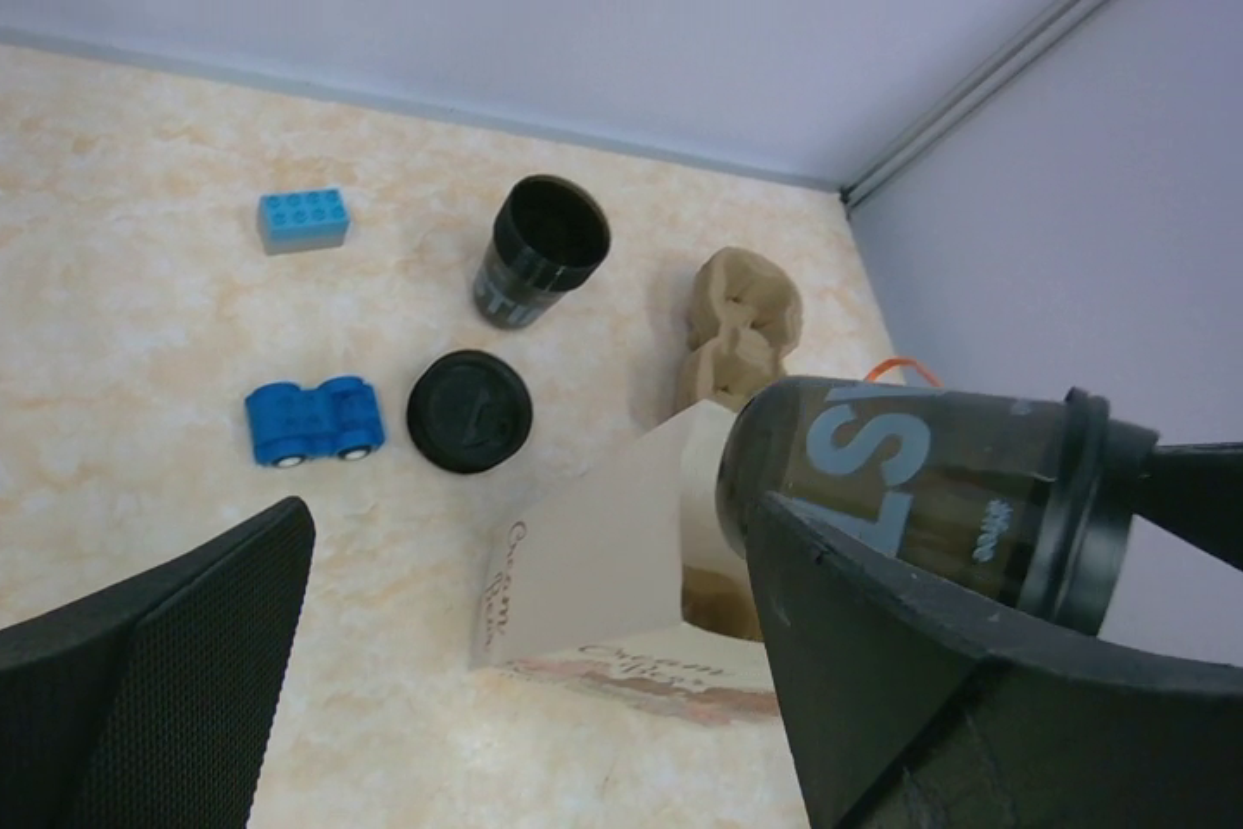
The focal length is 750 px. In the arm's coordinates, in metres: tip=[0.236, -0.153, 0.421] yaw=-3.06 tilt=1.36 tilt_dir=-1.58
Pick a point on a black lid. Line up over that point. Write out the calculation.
Black lid: pixel (468, 413)
Going straight down, the gripper lands at: (276, 706)
Offset right in the picture ≈ 0.106 m
Offset up in the picture ≈ 0.213 m
Picture right, in the arm's axes = (cos(yaw), sin(yaw)) = (cos(-3.06), sin(-3.06)) = (-0.997, -0.082)
Picture up, in the arm's axes = (-sin(yaw), cos(yaw)) = (0.082, -0.997)
Move = offset right × picture right + offset up × picture up = 0.106 × (-0.997, -0.082) + 0.213 × (0.082, -0.997) = (-0.088, -0.221) m
Target = tip + move = (0.236, -0.153) + (-0.088, -0.221) = (0.148, -0.374) m
Distance to move = √((-0.088)² + (-0.221)²) = 0.238 m
Lined up before the move (within 0.02 m)? 0.238 ≥ 0.02, so no
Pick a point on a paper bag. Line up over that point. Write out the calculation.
Paper bag: pixel (615, 560)
Going straight down, the gripper lands at: (276, 706)
Offset right in the picture ≈ 0.134 m
Offset up in the picture ≈ 0.058 m
Picture right, in the arm's axes = (cos(yaw), sin(yaw)) = (cos(-3.06), sin(-3.06)) = (-0.997, -0.082)
Picture up, in the arm's axes = (-sin(yaw), cos(yaw)) = (0.082, -0.997)
Move = offset right × picture right + offset up × picture up = 0.134 × (-0.997, -0.082) + 0.058 × (0.082, -0.997) = (-0.129, -0.069) m
Target = tip + move = (0.236, -0.153) + (-0.129, -0.069) = (0.107, -0.222) m
Distance to move = √((-0.129)² + (-0.069)²) = 0.146 m
Lined up before the move (within 0.02 m)? 0.146 ≥ 0.02, so no
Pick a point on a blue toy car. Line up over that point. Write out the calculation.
Blue toy car: pixel (320, 422)
Going straight down, the gripper lands at: (276, 706)
Offset right in the picture ≈ -0.003 m
Offset up in the picture ≈ 0.187 m
Picture right, in the arm's axes = (cos(yaw), sin(yaw)) = (cos(-3.06), sin(-3.06)) = (-0.997, -0.082)
Picture up, in the arm's axes = (-sin(yaw), cos(yaw)) = (0.082, -0.997)
Move = offset right × picture right + offset up × picture up = -0.003 × (-0.997, -0.082) + 0.187 × (0.082, -0.997) = (0.018, -0.186) m
Target = tip + move = (0.236, -0.153) + (0.018, -0.186) = (0.254, -0.339) m
Distance to move = √(0.018² + (-0.186)²) = 0.187 m
Lined up before the move (within 0.02 m)? 0.187 ≥ 0.02, so no
